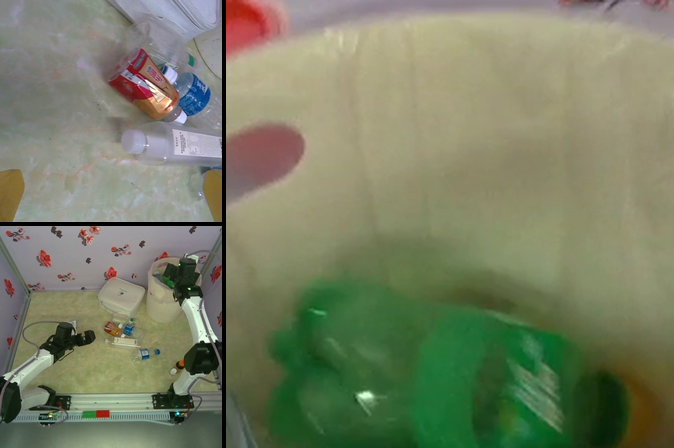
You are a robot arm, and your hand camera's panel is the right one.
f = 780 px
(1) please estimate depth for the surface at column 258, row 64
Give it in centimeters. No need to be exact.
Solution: 26 cm.
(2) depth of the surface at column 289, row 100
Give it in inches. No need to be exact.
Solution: 11 in.
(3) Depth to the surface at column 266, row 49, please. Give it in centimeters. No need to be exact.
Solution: 25 cm.
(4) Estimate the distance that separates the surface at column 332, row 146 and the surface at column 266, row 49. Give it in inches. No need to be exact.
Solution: 2 in.
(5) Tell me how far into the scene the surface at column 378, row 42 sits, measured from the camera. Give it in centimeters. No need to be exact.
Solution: 26 cm.
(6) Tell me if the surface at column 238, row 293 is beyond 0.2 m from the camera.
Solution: Yes.
